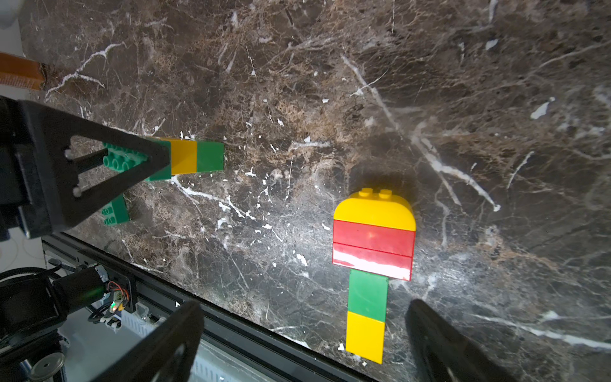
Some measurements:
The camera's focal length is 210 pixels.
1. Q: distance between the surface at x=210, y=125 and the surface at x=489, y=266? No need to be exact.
31 centimetres
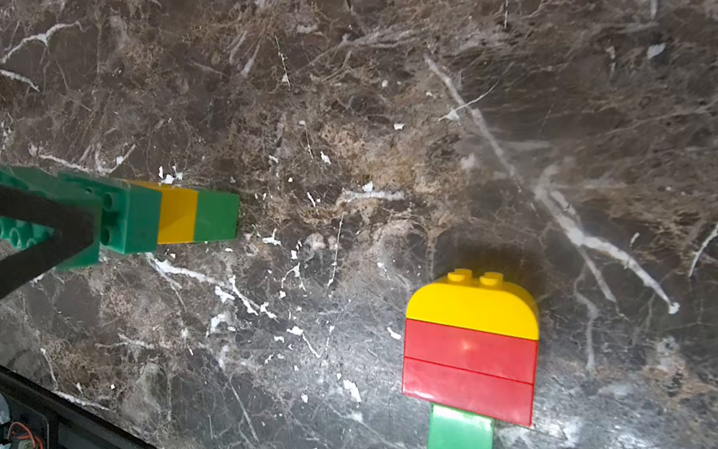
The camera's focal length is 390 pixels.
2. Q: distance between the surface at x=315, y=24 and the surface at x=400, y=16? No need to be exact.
6 centimetres
